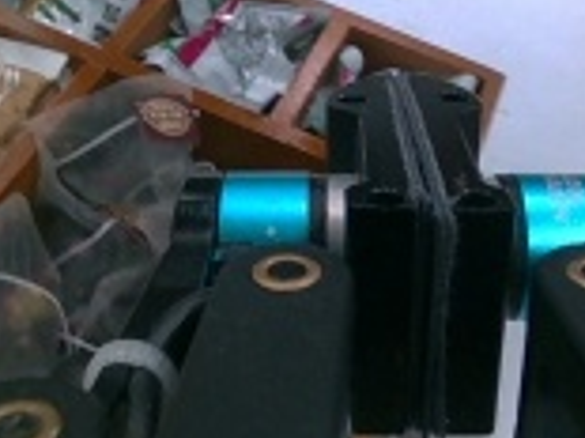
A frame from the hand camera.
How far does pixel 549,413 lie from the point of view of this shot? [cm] Roughly 7.8 cm from the viewpoint.
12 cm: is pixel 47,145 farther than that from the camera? Yes.
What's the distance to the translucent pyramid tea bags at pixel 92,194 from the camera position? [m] It's about 0.247 m away.
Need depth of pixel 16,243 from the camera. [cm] That's 23.3 cm.
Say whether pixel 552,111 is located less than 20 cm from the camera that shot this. No.
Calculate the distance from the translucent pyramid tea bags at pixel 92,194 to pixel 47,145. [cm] approx 2.1 cm
